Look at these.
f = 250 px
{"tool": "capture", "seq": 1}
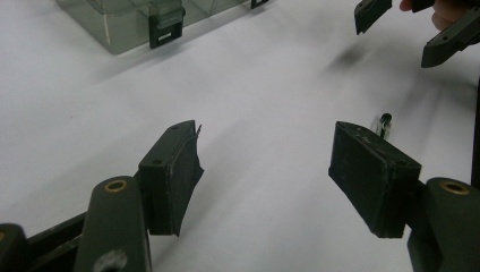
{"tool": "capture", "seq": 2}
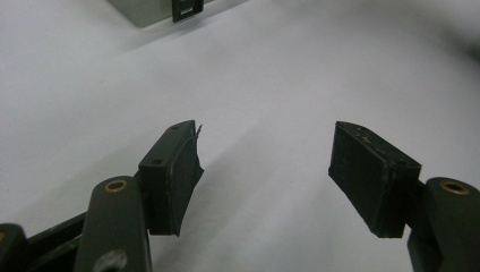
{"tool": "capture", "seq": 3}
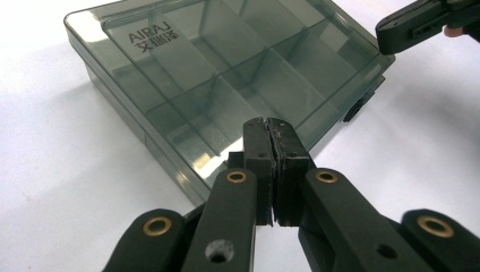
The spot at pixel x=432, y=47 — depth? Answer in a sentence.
Its depth is about 336 millimeters.
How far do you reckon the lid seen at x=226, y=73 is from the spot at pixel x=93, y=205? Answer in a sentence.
I'd say 104 millimeters.
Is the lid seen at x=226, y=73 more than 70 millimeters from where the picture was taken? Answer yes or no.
yes
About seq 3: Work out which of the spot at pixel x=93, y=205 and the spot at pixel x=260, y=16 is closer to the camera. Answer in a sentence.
The spot at pixel x=93, y=205 is closer to the camera.
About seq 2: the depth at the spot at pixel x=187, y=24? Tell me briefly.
About 189 millimeters.
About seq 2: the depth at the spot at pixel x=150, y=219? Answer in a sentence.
The spot at pixel x=150, y=219 sits about 75 millimeters away.
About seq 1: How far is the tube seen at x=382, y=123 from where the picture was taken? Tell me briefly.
Roughly 209 millimeters from the viewpoint.
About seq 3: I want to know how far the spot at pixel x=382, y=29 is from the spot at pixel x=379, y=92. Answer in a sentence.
My estimate is 85 millimeters.
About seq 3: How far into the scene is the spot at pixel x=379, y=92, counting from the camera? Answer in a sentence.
Its depth is about 251 millimeters.
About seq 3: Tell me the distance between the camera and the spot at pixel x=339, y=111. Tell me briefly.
Somewhere near 157 millimeters.
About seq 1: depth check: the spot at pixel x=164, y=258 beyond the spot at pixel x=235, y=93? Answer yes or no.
no
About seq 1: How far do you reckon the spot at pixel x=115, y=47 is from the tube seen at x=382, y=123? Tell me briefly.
Estimated: 215 millimeters.
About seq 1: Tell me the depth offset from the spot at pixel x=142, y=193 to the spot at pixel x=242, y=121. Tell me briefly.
About 104 millimeters further away.
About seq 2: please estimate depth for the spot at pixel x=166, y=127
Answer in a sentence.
The depth is 141 millimeters.
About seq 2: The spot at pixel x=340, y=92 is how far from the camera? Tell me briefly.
193 millimeters from the camera.
